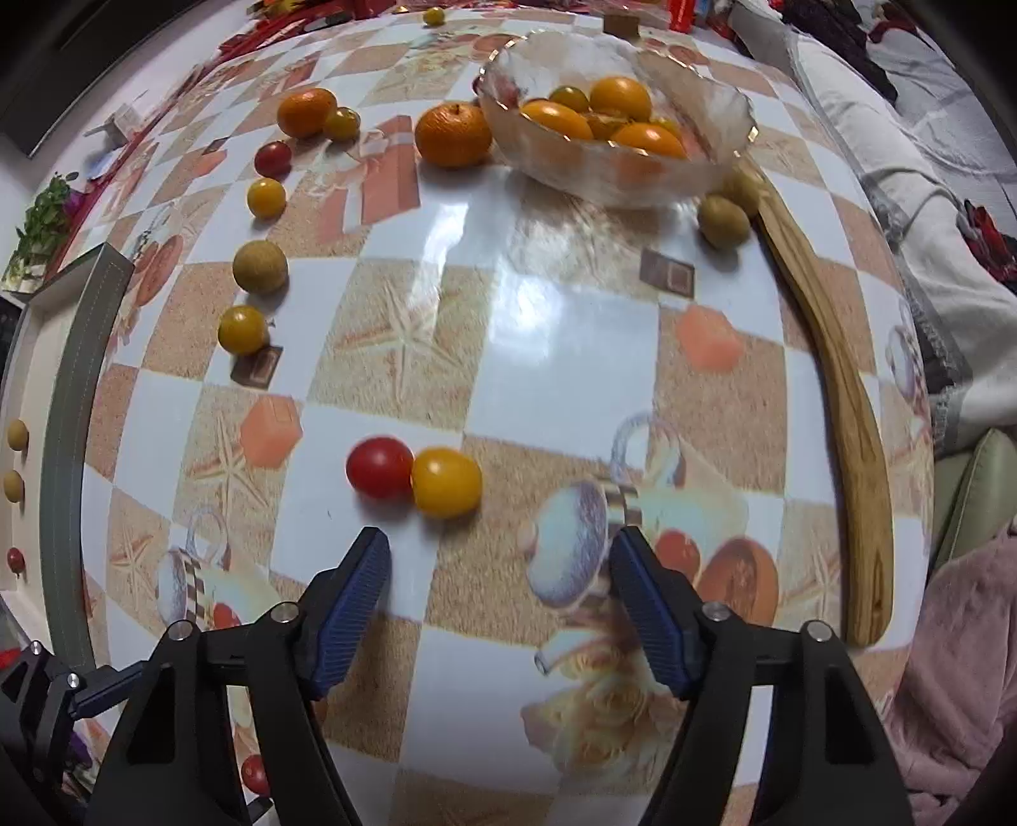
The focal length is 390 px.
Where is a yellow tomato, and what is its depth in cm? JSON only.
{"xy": [446, 480], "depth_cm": 11.1}
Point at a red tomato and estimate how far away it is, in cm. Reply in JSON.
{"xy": [379, 466], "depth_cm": 11.2}
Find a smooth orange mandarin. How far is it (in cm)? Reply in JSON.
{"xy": [566, 121], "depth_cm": 12.2}
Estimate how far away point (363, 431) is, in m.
0.13
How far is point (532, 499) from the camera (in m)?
0.12
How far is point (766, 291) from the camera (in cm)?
13.9
